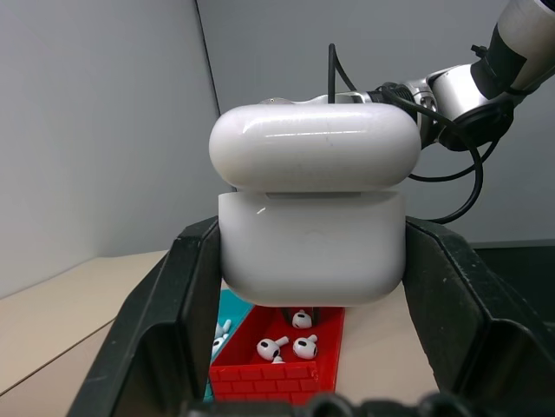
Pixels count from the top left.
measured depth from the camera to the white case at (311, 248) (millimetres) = 88
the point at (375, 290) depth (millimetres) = 87
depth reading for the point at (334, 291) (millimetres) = 89
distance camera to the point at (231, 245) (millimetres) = 90
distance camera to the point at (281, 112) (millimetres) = 79
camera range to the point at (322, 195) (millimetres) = 87
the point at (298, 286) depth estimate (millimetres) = 89
